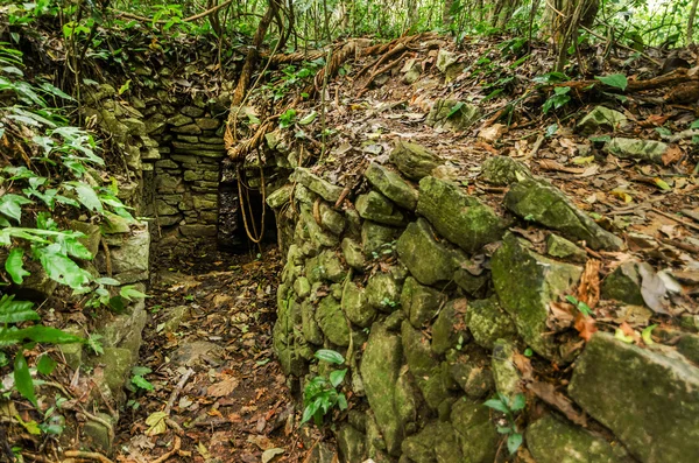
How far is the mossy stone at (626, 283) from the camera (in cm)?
141.4
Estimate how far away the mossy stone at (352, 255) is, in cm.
277.5
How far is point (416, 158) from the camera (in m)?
2.50
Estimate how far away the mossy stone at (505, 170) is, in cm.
210.7
